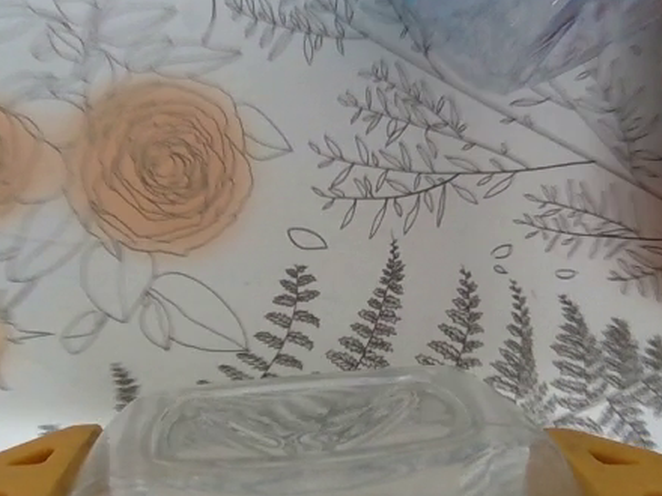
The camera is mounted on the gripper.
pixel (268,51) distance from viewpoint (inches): 5.3
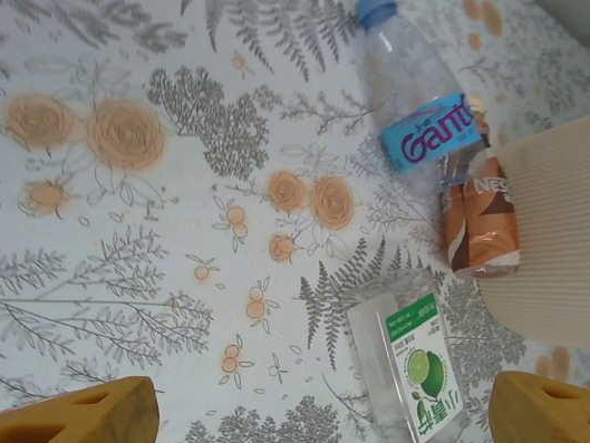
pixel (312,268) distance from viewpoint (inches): 12.2
